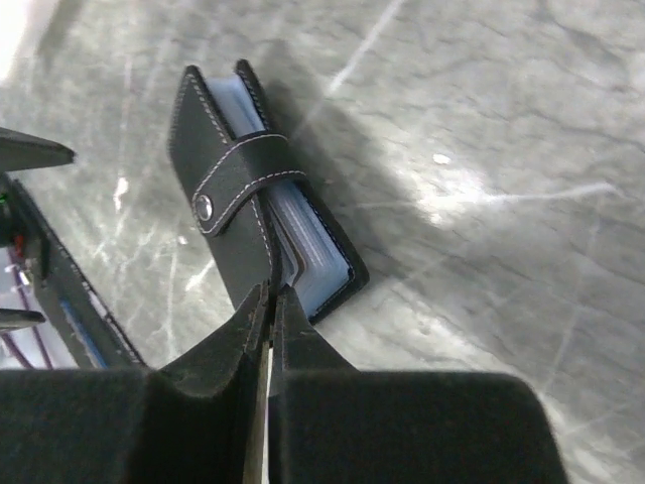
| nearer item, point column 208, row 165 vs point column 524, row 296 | point column 524, row 296 |
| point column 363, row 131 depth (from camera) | 6 inches |
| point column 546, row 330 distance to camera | 5 inches |
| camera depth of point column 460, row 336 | 6 inches |
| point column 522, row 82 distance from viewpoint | 5 inches |
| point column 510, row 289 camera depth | 5 inches |
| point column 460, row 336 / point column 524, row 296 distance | 1 inch |
